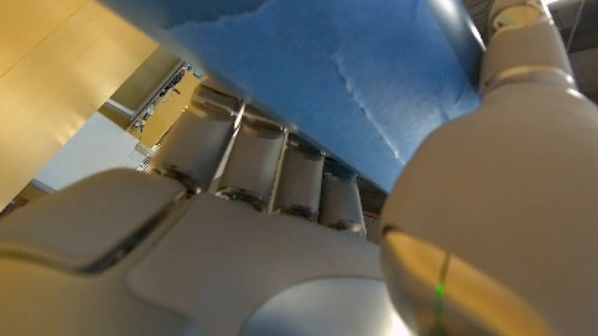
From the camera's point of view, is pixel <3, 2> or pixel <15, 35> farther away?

pixel <15, 35>

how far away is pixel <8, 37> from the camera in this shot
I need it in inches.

15.9 inches

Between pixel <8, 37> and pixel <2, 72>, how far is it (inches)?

3.0 inches

